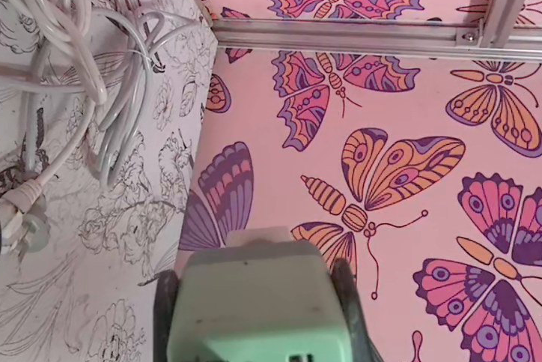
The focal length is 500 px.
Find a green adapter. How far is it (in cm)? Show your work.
Location: (254, 312)
Opposite edges: (168, 349), (349, 334)
Span in pixels = √((349 − 168)² + (349 − 334)²) = 182 px
Physical span ≈ 4.0 cm
Depth = focal length × physical span ÷ span in pixels = 500 × 4.0 ÷ 182 = 11.0 cm
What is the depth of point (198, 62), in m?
0.743
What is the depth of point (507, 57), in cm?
70.8
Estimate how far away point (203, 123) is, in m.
0.825
